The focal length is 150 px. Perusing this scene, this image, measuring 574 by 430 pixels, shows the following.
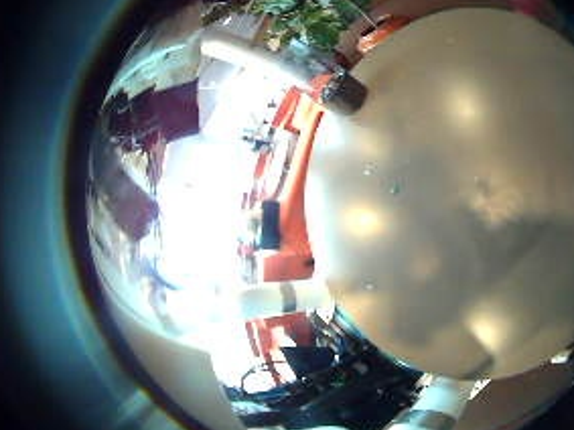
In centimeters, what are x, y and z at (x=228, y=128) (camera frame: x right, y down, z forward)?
(-195.3, -238.0, 432.0)

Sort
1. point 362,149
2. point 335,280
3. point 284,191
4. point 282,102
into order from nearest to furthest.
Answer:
point 362,149, point 335,280, point 284,191, point 282,102

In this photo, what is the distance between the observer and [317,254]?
423 millimetres

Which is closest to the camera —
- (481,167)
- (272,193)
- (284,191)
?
(481,167)

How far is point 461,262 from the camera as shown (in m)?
0.098

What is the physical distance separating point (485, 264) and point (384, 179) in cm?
21.7

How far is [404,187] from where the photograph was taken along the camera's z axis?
18.8 centimetres

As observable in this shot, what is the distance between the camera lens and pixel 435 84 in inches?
4.63

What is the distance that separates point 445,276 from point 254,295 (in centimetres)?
41.3

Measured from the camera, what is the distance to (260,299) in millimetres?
392

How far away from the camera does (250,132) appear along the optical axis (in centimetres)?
458.3

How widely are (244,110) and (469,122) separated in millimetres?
5356

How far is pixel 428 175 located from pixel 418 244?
108mm

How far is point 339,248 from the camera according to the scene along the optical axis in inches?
13.14

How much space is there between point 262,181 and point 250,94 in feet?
9.922

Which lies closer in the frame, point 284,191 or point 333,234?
point 333,234

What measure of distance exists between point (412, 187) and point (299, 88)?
394 millimetres

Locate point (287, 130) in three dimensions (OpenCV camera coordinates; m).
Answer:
(-0.102, -1.508, 2.658)

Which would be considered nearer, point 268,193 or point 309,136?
point 309,136

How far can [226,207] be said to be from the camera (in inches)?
184.90

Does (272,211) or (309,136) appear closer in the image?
(309,136)

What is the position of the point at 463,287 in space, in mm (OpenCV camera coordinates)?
(195, 104, 90)

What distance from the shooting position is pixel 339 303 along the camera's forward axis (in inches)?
12.47
